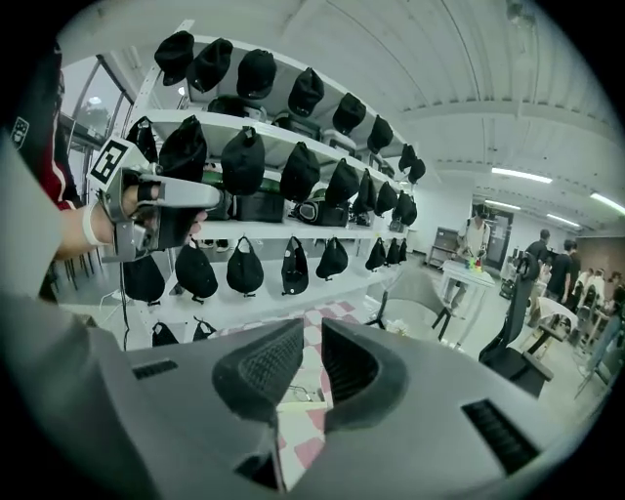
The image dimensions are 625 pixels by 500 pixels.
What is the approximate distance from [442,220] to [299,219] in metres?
4.369

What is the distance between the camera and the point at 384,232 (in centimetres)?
108.9

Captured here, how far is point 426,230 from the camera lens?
3656 mm

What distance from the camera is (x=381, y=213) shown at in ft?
3.210

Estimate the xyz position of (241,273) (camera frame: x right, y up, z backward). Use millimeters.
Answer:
(-241, -92, -483)

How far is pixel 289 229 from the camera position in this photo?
2.123 feet

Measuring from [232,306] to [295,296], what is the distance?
1.086 feet

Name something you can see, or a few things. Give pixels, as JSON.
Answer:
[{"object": "case", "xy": [301, 395]}]

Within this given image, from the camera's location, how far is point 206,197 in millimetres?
153

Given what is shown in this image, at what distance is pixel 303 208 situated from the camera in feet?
3.209

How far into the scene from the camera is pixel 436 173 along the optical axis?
2.772 meters

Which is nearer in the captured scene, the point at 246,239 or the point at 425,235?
the point at 246,239

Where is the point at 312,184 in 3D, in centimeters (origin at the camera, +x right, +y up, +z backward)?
(0.5, 25.3, -55.9)

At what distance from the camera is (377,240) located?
1.031 metres

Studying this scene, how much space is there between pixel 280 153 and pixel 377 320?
2.956 ft

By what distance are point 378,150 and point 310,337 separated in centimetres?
111.5

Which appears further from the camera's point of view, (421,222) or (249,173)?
(421,222)

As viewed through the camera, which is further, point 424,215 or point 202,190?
point 424,215
